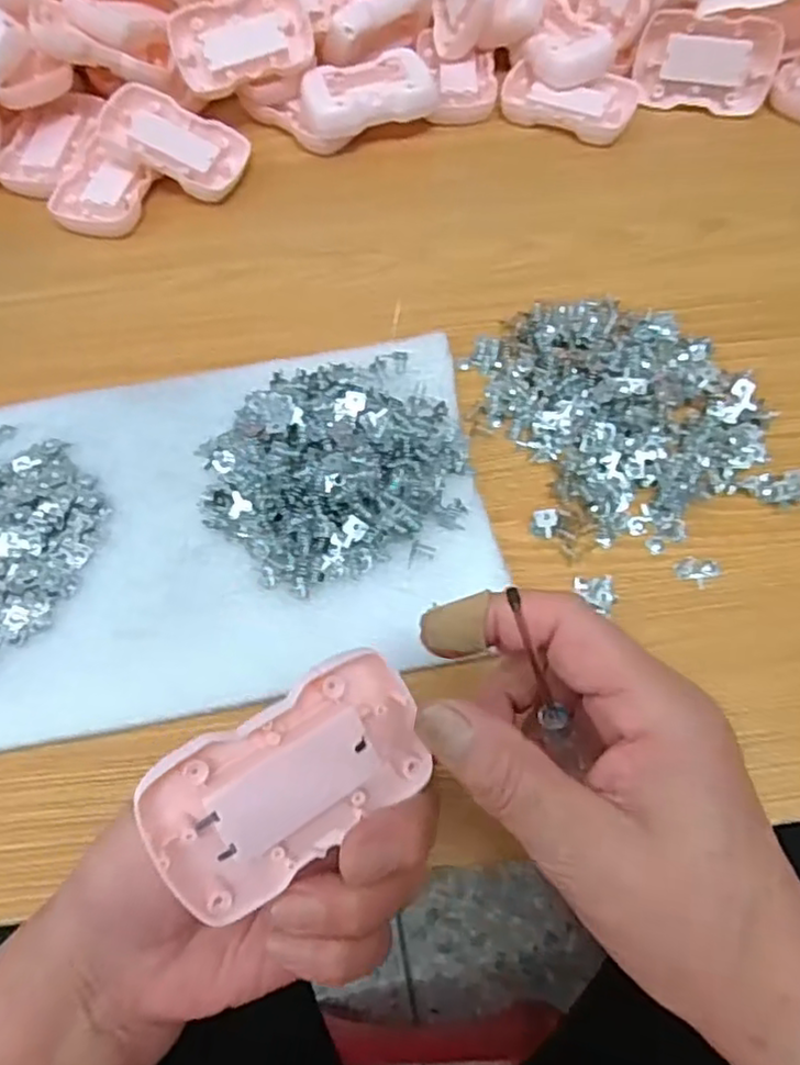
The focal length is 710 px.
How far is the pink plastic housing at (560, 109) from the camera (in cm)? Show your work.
Edges: (500, 88), (634, 114)
Actual size: about 9.3 cm
Size in the image = sqrt((634 - 500)^2 + (114 - 88)^2) = 136 px
Distance = focal length * actual size / size in the image = 710 * 9.3 / 136 = 48.6 cm
